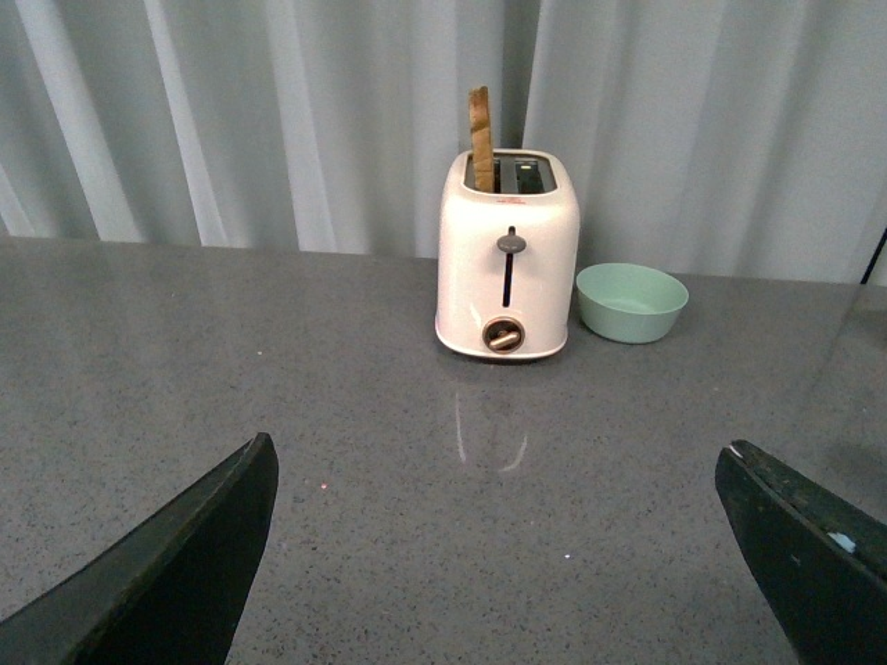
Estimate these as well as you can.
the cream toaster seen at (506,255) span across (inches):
5
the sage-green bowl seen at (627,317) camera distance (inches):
22
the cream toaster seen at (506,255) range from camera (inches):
19
